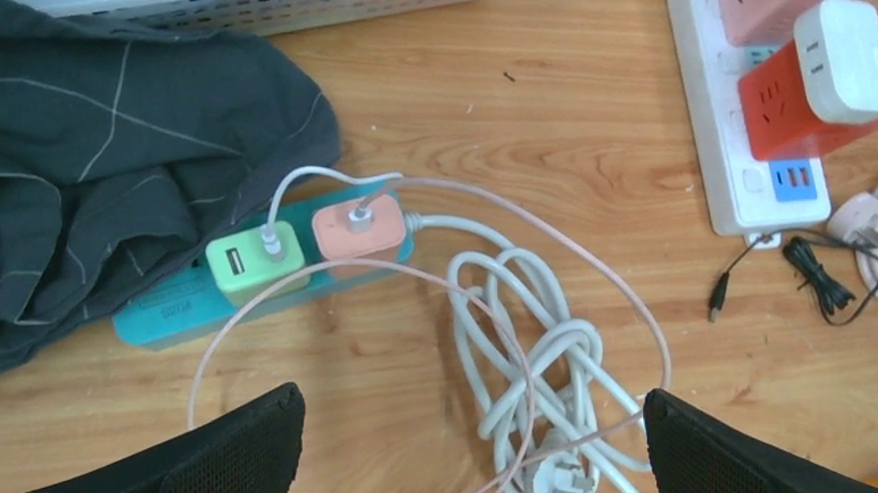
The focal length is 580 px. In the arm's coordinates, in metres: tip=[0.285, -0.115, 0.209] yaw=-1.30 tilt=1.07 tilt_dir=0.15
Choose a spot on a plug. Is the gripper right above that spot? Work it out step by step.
Plug: at (559, 484)
Where the gripper would land: (401, 410)
Error right in the picture ≈ 0.083 m
Error up in the picture ≈ -0.039 m
Picture right, in the arm's axes = (cos(yaw), sin(yaw)) = (cos(-1.30), sin(-1.30)) = (0.267, -0.964)
Picture up, in the arm's axes = (-sin(yaw), cos(yaw)) = (0.964, 0.267)
Move = error right × picture right + error up × picture up = 0.083 × (0.267, -0.964) + (-0.039) × (0.964, 0.267) = (-0.015, -0.090) m
New position = tip + move = (0.285, -0.115) + (-0.015, -0.090) = (0.270, -0.205) m
Distance to move = √((-0.015)² + (-0.090)²) = 0.091 m
Lined up (within 0.02 m)? 0.091 ≥ 0.02, so no
